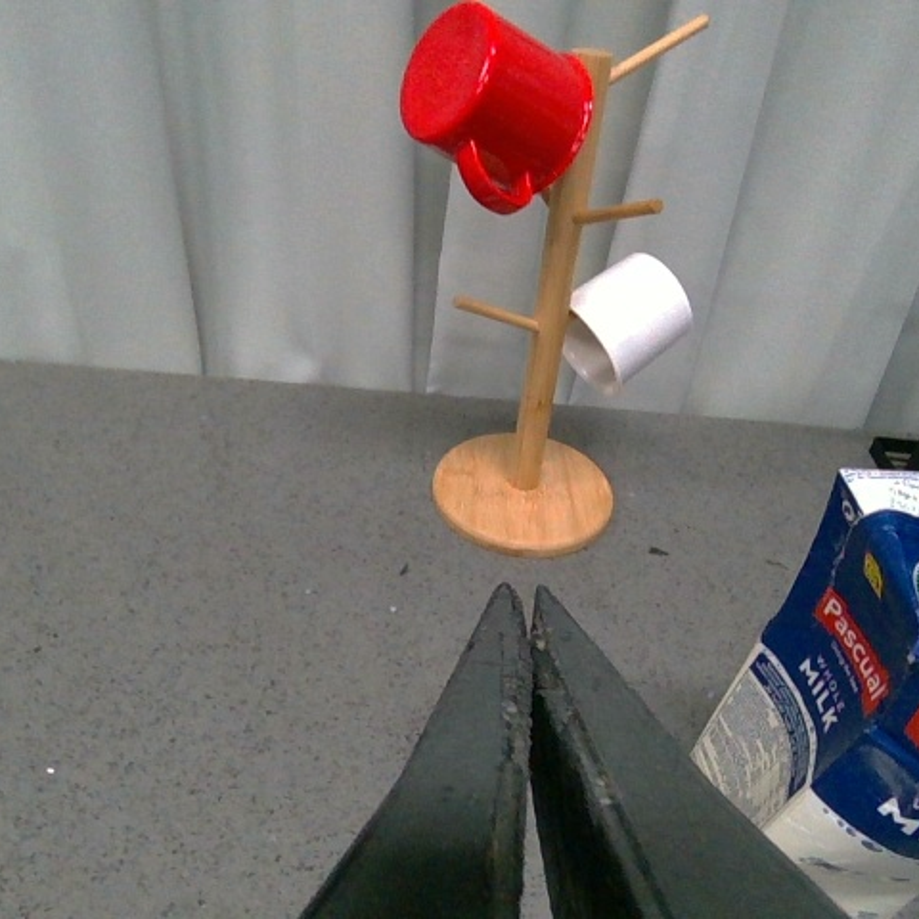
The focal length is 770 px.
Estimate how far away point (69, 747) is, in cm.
36.7
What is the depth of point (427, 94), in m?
0.360
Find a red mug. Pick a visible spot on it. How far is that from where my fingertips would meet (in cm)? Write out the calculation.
Where the fingertips would meet: at (518, 610), depth ≈ 10.2 cm
Red mug: at (491, 96), depth ≈ 34.1 cm
Forward = object depth - fingertip depth = 34.1 - 10.2 = 23.9 cm
Right of the fingertips ≈ 1.2 cm
Down from the fingertips ≈ -18.7 cm
Straight-line distance = sqrt(forward^2 + right^2 + down^2) = sqrt(23.9^2 + 1.2^2 + (-18.7)^2) = 30.4 cm
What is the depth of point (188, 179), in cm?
57.7
